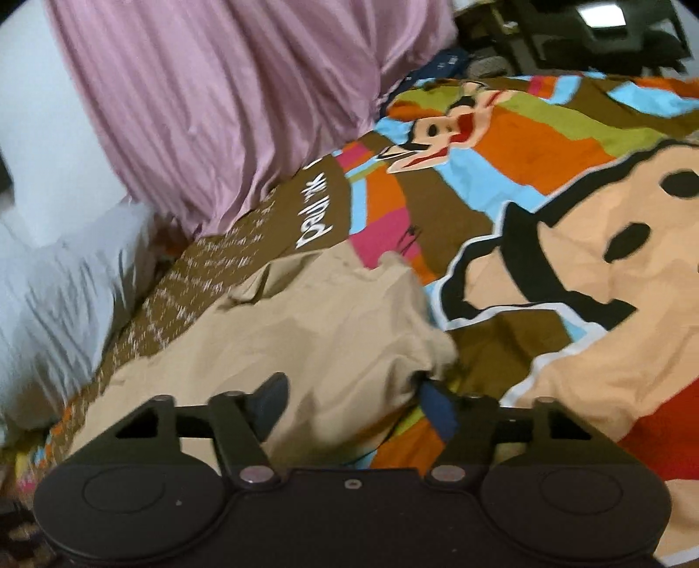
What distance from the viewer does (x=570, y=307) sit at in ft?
0.426

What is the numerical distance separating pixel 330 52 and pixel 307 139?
0.394 metres

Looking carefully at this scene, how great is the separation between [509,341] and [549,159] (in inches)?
10.27

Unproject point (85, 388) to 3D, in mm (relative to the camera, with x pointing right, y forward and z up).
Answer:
(-718, 635, -232)

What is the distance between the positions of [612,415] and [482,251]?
0.170 m

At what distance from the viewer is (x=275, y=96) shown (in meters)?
1.042

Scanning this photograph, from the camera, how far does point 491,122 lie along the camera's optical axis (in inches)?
17.08

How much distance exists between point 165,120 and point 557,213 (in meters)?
1.360

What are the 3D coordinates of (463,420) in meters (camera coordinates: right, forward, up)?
(0.029, 0.077, -0.031)

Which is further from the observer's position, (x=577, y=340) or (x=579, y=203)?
(x=579, y=203)

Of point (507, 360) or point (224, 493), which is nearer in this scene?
point (224, 493)

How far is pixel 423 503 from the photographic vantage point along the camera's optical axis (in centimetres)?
4.9

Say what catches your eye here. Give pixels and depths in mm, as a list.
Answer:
- pink curtain (227, 109): 928 mm

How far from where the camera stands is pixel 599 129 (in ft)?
0.829

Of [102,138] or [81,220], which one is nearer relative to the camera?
[102,138]

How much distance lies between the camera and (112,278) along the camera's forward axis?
2.526 ft

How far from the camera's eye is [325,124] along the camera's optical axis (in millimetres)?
1137

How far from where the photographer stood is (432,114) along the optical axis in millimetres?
729
